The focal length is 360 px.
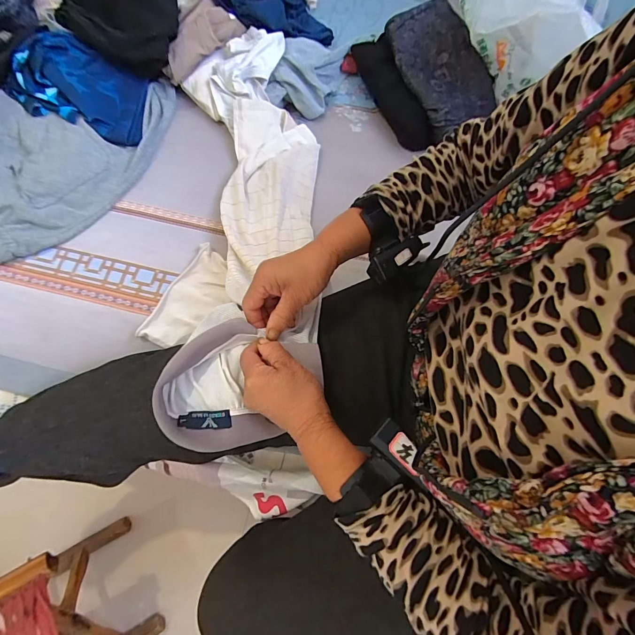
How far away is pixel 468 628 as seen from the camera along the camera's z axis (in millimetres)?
248

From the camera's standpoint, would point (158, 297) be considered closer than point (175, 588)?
Yes

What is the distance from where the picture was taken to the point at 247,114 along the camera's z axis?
0.673m

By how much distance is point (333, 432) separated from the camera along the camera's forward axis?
13.14 inches

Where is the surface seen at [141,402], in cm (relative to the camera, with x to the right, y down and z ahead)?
(-21.2, 10.3, 42.8)

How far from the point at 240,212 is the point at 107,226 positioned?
238 mm

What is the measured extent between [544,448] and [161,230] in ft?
2.034

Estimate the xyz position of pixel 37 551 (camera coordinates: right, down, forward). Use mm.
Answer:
(-681, 569, 863)

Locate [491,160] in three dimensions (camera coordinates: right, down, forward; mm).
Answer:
(179, -161, 364)

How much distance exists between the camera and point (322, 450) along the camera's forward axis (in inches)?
12.80

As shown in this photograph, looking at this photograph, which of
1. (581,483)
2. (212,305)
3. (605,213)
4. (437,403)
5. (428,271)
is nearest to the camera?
(581,483)

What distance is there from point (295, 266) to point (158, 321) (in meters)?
0.289

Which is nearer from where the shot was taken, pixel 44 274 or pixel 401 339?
pixel 401 339

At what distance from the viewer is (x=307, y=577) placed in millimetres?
399

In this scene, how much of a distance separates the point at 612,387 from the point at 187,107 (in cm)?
80.5

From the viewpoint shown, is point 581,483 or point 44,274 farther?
point 44,274

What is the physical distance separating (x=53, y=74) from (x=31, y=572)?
0.864m

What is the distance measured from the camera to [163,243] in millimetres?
608

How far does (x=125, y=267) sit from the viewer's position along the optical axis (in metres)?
0.596

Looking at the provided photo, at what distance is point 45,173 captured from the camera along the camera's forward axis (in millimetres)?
603

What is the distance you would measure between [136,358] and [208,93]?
1.742 feet

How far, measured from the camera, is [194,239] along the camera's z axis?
60.9 cm

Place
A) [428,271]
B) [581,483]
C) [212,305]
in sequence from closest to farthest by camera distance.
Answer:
[581,483] → [428,271] → [212,305]
